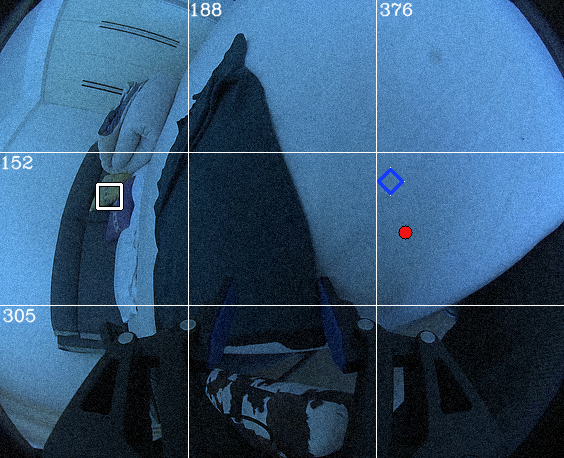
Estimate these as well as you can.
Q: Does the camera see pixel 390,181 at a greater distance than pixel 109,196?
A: no
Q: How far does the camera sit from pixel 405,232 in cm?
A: approx. 9.3 cm
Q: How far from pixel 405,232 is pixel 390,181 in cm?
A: approx. 2.7 cm
